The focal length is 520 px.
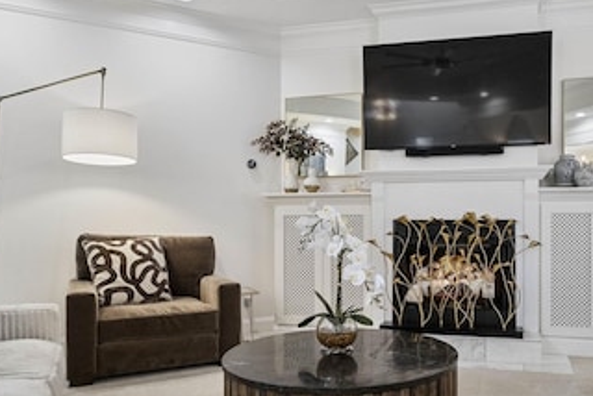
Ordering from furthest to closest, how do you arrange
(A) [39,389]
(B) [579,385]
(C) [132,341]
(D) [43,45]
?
(D) [43,45] > (C) [132,341] > (B) [579,385] > (A) [39,389]

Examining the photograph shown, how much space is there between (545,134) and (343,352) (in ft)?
7.71

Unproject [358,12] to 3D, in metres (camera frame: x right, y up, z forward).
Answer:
(0.53, 1.47, 4.18)

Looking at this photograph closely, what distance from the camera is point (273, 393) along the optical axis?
1.79 m

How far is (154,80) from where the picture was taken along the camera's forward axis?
4388 millimetres

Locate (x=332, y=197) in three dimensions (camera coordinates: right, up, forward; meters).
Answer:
(0.33, 0.00, 4.36)

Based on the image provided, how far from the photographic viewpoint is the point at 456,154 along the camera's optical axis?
12.4 feet

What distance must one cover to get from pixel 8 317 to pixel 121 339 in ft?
3.15

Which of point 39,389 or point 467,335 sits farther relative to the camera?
point 467,335

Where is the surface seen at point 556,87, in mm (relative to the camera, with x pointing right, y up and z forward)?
(2002, 849, 3724)

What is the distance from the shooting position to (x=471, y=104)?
3.69m

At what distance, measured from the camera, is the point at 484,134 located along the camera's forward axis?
364 centimetres

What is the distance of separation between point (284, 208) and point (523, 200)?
1.99 meters

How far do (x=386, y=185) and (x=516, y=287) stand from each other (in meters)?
1.25

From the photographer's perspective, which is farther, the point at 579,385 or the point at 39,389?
the point at 579,385

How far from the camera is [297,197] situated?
441 cm

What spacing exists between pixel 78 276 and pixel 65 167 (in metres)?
0.81

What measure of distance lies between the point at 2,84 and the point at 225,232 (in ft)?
5.94

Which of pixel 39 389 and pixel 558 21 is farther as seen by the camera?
pixel 558 21

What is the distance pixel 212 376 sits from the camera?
334 centimetres

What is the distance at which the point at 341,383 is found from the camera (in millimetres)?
1743

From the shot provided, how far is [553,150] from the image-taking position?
3.73 metres

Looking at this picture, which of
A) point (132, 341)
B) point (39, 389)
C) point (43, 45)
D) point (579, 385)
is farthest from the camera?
point (43, 45)
